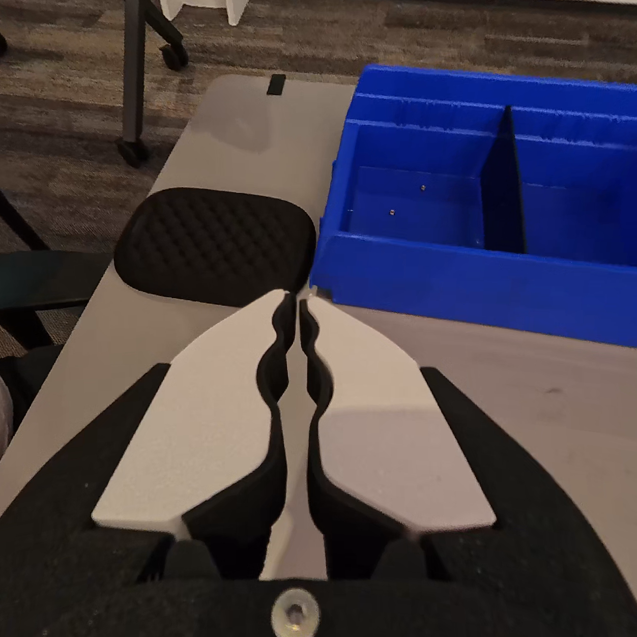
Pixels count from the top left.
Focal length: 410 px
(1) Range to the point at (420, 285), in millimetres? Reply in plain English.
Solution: Relative to the camera, the point at (420, 285) sits at a depth of 317 mm.
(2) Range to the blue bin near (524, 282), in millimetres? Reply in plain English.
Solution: Relative to the camera, the blue bin near (524, 282) sits at a depth of 290 mm.
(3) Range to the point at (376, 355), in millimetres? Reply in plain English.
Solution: Relative to the camera, the point at (376, 355) sits at a depth of 98 mm.
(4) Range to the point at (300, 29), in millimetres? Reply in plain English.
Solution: Relative to the camera, the point at (300, 29) sits at a depth of 2159 mm.
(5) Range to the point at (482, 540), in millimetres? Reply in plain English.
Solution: Relative to the camera, the point at (482, 540) sits at a depth of 61 mm.
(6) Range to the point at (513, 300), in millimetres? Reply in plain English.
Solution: Relative to the camera, the point at (513, 300) sits at a depth of 316 mm.
